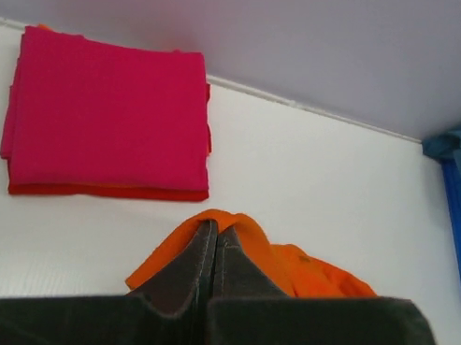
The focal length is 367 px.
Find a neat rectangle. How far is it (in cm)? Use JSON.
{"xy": [109, 110], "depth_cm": 48.3}
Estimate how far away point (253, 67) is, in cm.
61.5
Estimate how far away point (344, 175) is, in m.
0.650
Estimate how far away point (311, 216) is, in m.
0.589
